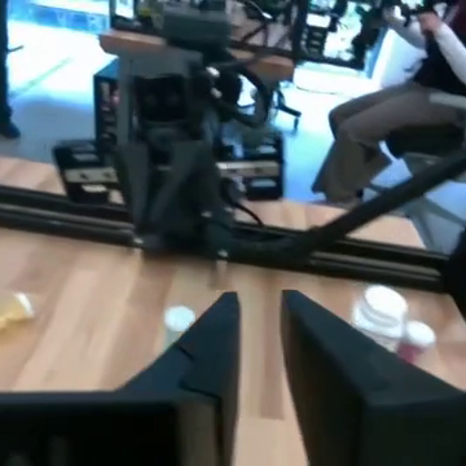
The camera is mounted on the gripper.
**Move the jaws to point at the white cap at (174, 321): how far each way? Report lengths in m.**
left 0.053 m and down 0.144 m

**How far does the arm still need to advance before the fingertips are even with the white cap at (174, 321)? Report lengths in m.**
0.230 m

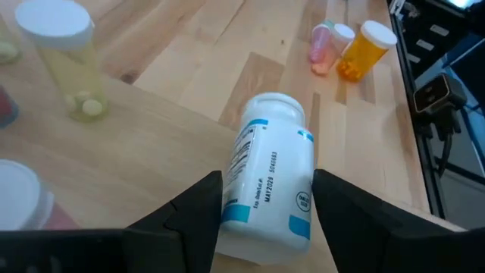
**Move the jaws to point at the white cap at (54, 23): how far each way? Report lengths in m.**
left 0.090 m and up 0.066 m

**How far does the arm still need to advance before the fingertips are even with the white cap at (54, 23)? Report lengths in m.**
0.016 m

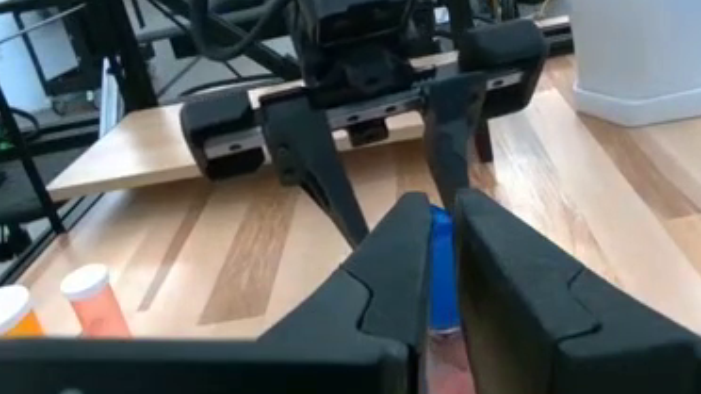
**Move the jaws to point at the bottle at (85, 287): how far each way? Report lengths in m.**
left 0.192 m and down 0.175 m

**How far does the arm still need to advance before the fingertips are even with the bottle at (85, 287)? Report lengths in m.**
0.214 m

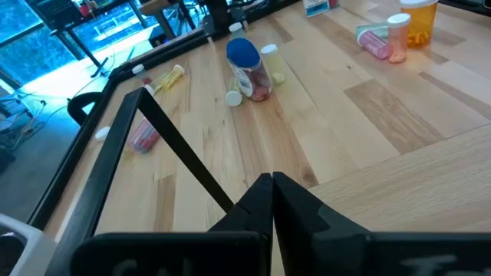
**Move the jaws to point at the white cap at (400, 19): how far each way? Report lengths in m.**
right 0.186 m and up 0.094 m

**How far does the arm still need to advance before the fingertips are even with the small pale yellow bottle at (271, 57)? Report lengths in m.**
0.317 m

